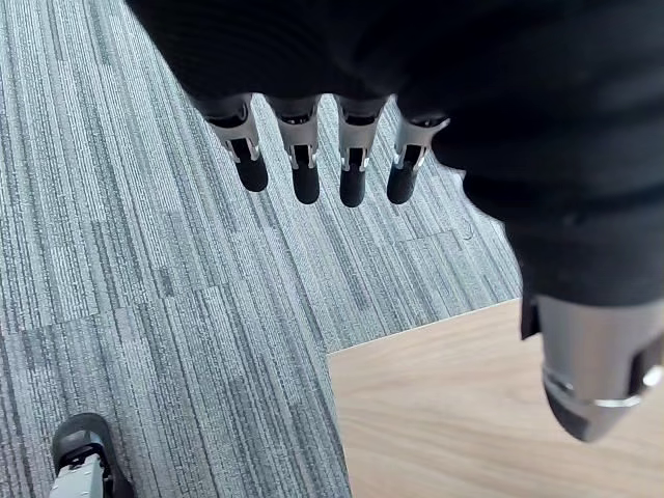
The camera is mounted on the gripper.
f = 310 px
* **pixel (x=214, y=287) depth estimate (cm):** 53.1
* **which farther pixel (x=217, y=414) or pixel (x=415, y=353):** pixel (x=217, y=414)
* **nearer of pixel (x=320, y=233) and pixel (x=478, y=97):** pixel (x=478, y=97)
* **pixel (x=483, y=224) distance to camera (cm):** 101.5
* **pixel (x=214, y=60) camera depth (cm):** 6.4
